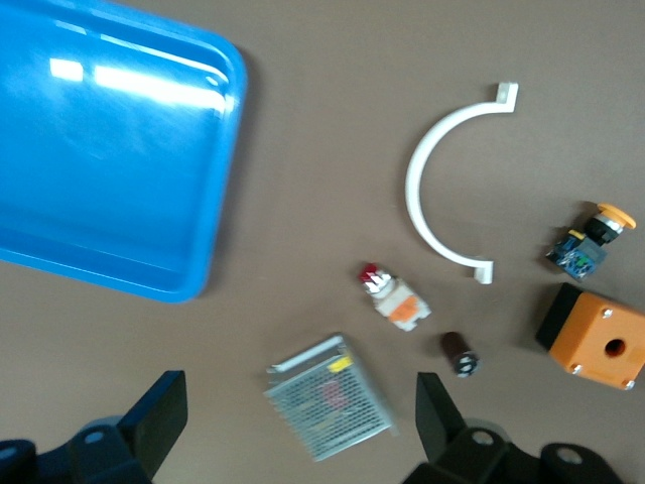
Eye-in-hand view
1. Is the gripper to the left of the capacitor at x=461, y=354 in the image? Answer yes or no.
Yes
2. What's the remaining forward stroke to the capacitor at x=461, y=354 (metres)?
About 0.234 metres along the axis.
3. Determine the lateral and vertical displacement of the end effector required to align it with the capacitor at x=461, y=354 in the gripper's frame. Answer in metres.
The gripper should go 0.150 metres to the right and 0.070 metres down.
